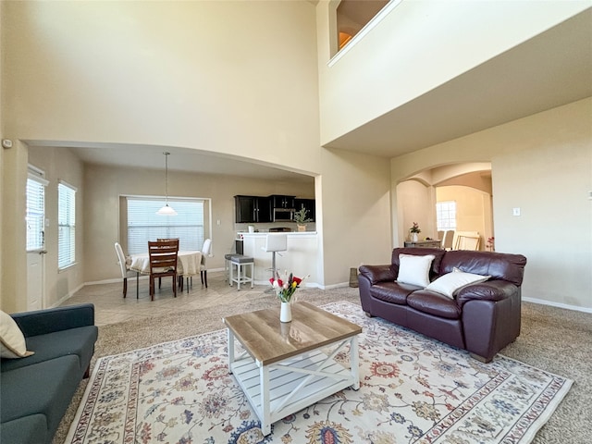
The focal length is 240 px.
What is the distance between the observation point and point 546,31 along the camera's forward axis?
200 cm

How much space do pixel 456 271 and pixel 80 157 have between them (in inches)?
269

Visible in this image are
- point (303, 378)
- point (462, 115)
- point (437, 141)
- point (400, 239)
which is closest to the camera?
point (303, 378)

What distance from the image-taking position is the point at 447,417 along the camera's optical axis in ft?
4.80

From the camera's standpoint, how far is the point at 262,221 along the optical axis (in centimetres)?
718

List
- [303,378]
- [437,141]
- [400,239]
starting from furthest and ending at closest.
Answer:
[400,239] > [437,141] > [303,378]

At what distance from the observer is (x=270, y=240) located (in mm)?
4430

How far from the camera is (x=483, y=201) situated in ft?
26.2

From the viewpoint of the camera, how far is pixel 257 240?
16.9 feet

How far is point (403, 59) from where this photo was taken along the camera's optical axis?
3088mm

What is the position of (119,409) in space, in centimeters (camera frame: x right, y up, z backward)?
(-115, -122, -158)

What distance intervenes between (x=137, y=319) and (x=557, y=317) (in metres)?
5.27

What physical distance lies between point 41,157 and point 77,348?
3292 millimetres

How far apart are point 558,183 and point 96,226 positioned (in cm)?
847

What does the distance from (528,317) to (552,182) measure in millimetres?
1926

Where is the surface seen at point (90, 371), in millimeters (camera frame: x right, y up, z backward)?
(-1696, -1231, -1999)

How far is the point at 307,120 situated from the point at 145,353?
419 cm

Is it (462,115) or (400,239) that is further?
(400,239)

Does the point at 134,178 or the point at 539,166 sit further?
the point at 134,178

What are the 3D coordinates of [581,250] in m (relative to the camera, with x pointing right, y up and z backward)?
(3.73, -0.37, -3.17)

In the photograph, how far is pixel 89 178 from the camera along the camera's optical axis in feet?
18.0

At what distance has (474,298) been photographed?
80.0 inches
